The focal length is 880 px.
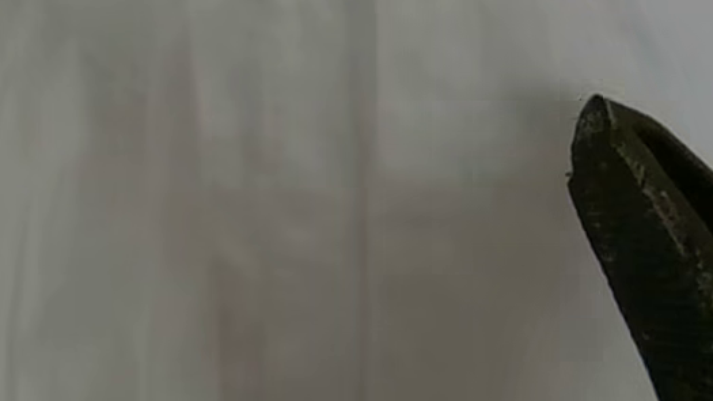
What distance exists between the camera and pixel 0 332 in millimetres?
243

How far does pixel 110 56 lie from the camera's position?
0.853 ft

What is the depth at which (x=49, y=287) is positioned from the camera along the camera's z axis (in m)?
0.248

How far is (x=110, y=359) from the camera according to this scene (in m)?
0.247
